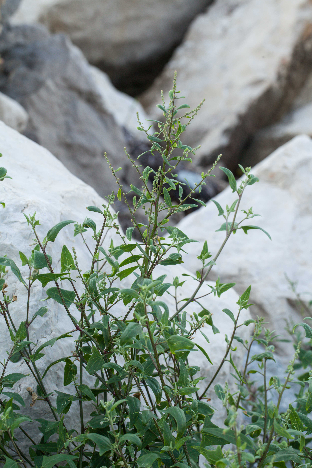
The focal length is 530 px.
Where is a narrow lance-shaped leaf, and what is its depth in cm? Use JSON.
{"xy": [254, 227], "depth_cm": 84.4}
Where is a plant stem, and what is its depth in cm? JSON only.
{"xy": [223, 358], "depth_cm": 91.1}
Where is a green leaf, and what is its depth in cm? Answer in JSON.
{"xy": [228, 435], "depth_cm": 70.7}
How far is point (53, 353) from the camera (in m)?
0.934
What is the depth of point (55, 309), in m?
0.968
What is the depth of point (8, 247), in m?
0.955
